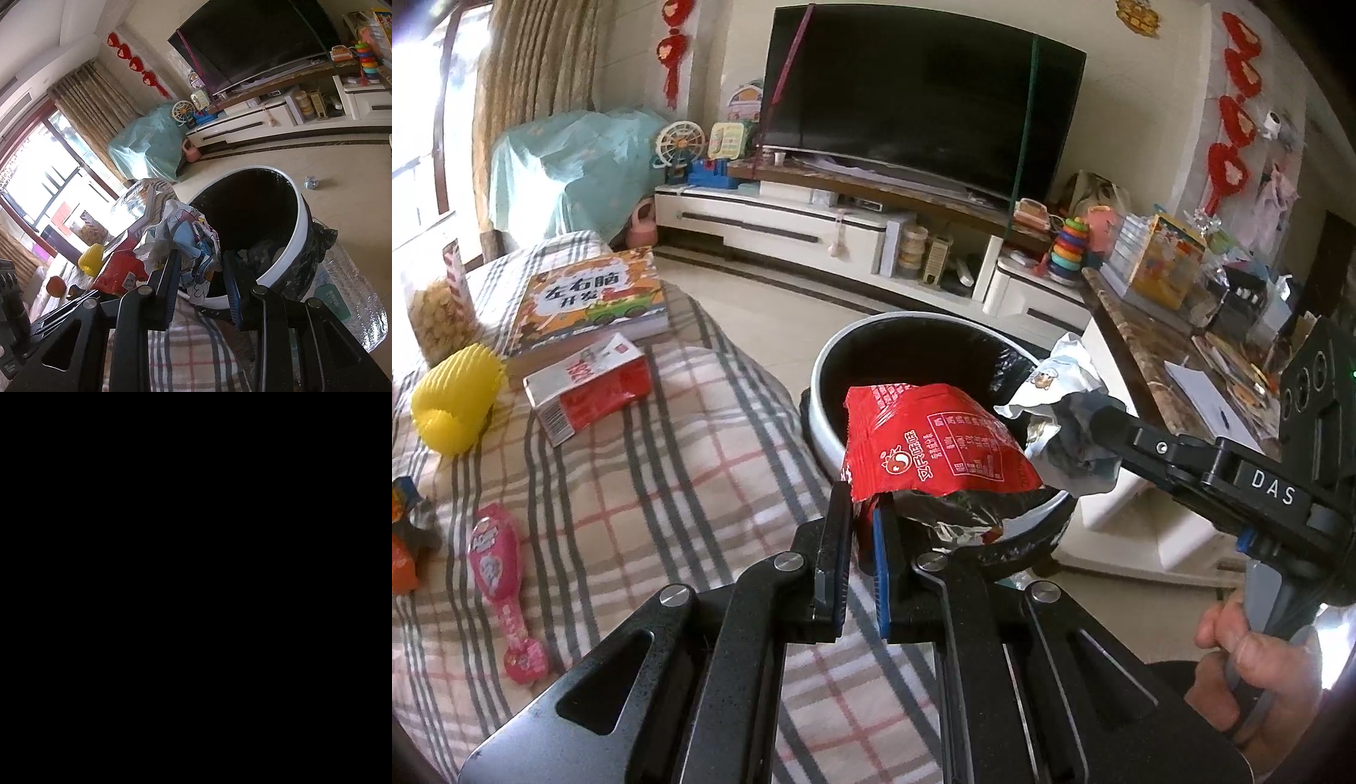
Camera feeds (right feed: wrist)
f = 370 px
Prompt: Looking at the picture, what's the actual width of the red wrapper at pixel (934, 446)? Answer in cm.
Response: approx. 5.5 centimetres

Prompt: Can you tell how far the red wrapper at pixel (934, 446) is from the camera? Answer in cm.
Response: approx. 10.6 centimetres

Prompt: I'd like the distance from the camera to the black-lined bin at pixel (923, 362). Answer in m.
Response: approx. 0.329 metres

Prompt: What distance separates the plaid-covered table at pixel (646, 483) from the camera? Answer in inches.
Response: approx. 7.0 inches

